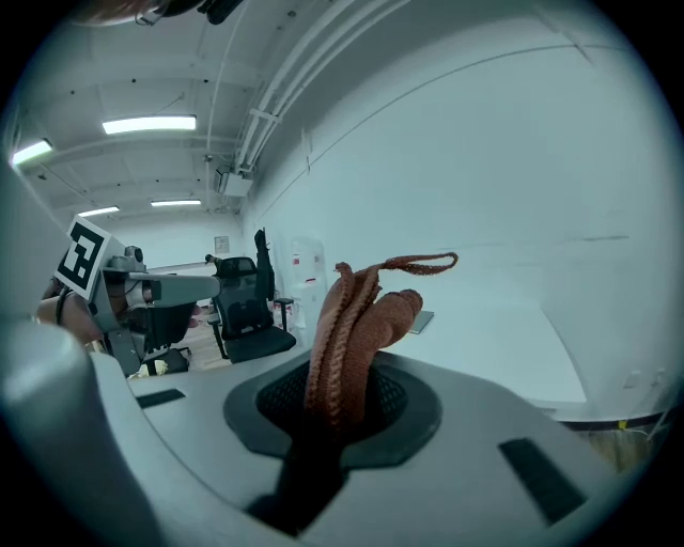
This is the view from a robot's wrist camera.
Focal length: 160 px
**How far back from the lens is the notebook @ column 422, row 322 in millimetres? Number only.**
624

**Which has the larger depth value, the surface at column 416, row 252 or the surface at column 228, row 225?**
surface at column 228, row 225

**Depth of the surface at column 342, row 305 from the viewer in millimetres? Number only.**
88

**Camera distance of the surface at column 279, row 184 in millimetres? Number only.**
2252

**Which is the more faraway one, the surface at column 435, row 170 or the surface at column 343, row 293?**
surface at column 435, row 170

**From this vantage point, how far off is the surface at column 422, row 222 in millimetres? Number only.**
855

**Any idea how far the surface at column 422, row 222 is from the notebook @ column 422, row 322 in millimetres? Number only.**
560

